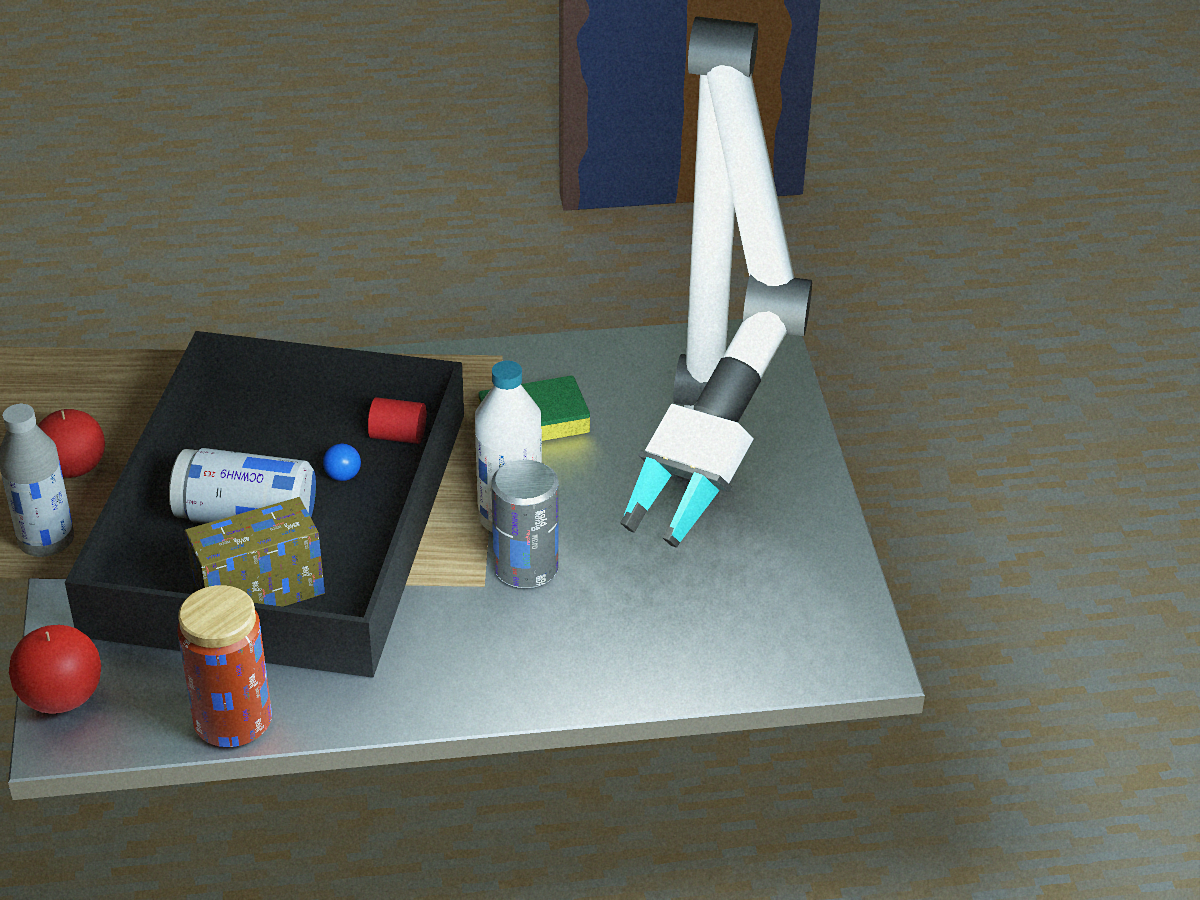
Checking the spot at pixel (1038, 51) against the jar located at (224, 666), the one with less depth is the jar located at (224, 666).
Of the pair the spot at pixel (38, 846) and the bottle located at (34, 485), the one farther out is the spot at pixel (38, 846).
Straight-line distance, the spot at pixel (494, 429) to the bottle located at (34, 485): 0.5m.
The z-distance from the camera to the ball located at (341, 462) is 2.2m.
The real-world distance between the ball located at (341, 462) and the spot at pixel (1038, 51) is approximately 2.4m.
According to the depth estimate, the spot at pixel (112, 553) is 2.1m from the camera.
